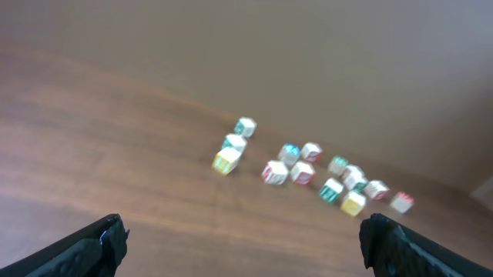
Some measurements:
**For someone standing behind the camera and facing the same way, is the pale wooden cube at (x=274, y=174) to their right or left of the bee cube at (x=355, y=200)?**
left

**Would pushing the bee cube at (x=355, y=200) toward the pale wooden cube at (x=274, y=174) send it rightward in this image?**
no

